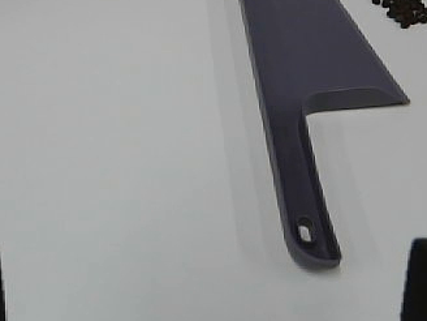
Input: Which way is the grey dustpan at (307,56) from the gripper, left or right?
Output: Right.
Input: Tell me the along-axis distance from the gripper's tips to the grey dustpan at (307,56). No need to be exact.
Output: Approximately 42 cm.
